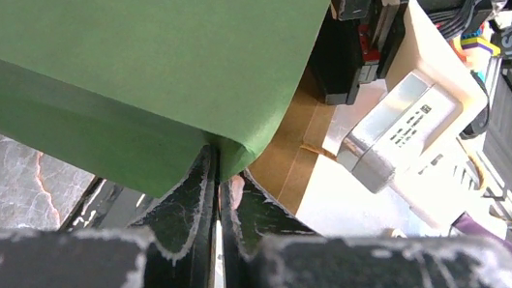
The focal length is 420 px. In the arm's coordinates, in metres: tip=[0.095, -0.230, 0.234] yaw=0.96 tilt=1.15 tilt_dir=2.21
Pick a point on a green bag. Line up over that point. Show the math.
Green bag: at (87, 2)
Where the gripper would land: (55, 162)
Gap right in the image ≈ -0.047 m (measured parallel to the ground, though from here the point appears right of the landing spot)
Gap up in the image ≈ 0.048 m
Image right, in the arm's axes = (cos(yaw), sin(yaw)) = (cos(0.96), sin(0.96)) = (0.574, 0.819)
Image up, in the arm's axes = (-sin(yaw), cos(yaw)) = (-0.819, 0.574)
Move = gap right * image right + gap up * image up = -0.047 * (0.574, 0.819) + 0.048 * (-0.819, 0.574) = (-0.066, -0.011) m
Target = tip + move = (0.095, -0.230) + (-0.066, -0.011) = (0.029, -0.241) m
Distance to move = sqrt((-0.066)^2 + (-0.011)^2) = 0.067 m
Lined up before the move (within 0.02 m)? 0.067 >= 0.02, so no
